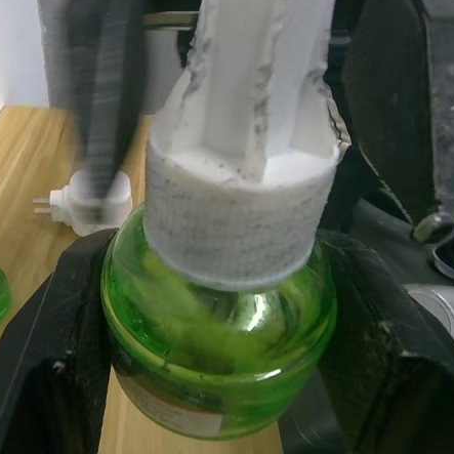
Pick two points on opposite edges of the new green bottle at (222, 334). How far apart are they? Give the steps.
Physical size: about 3.7 cm
Edges: (103, 306), (320, 357)
Apparent size = sqrt((320 - 103)^2 + (357 - 306)^2) = 223 px
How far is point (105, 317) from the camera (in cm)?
7.2
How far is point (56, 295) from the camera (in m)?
0.066
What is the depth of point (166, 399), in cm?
6.6
